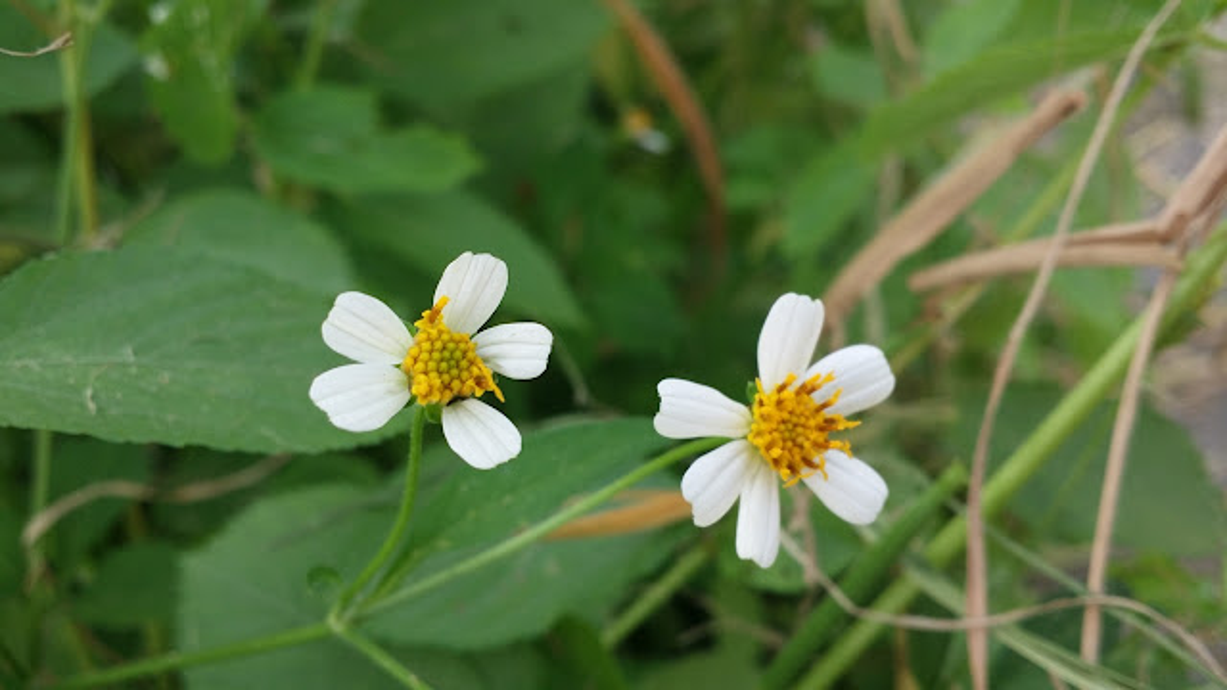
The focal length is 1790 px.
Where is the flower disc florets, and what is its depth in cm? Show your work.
Location: (796, 426)
Opposite edges: (788, 376), (804, 478)
Span in the image = √((804 - 788)² + (478 - 376)²) = 103 px
Physical span ≈ 1.0 cm
Distance = focal length × physical span / span in the image = 1790 × 1.0 / 103 = 17.4 cm
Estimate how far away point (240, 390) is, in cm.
18.2
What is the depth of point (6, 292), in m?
0.179
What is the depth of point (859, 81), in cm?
30.5
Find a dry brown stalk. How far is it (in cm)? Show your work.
Location: (1034, 257)
Opposite edges: (907, 278), (1170, 250)
Span in the image = √((1170 - 907)² + (278 - 250)²) = 264 px
Physical span ≈ 3.3 cm
Distance = focal length × physical span / span in the image = 1790 × 3.3 / 264 = 22.4 cm
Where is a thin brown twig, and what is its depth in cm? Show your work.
Location: (146, 493)
Opposite edges: (22, 529), (288, 460)
Span in the image = √((288 - 22)² + (529 - 460)²) = 275 px
Physical span ≈ 3.6 cm
Distance = focal length × physical span / span in the image = 1790 × 3.6 / 275 = 23.4 cm
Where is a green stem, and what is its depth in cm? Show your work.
Location: (545, 524)
Opposite edges: (361, 612), (725, 439)
Span in the image = √((725 - 361)² + (612 - 439)²) = 403 px
Physical span ≈ 4.1 cm
Distance = focal length × physical span / span in the image = 1790 × 4.1 / 403 = 18.2 cm
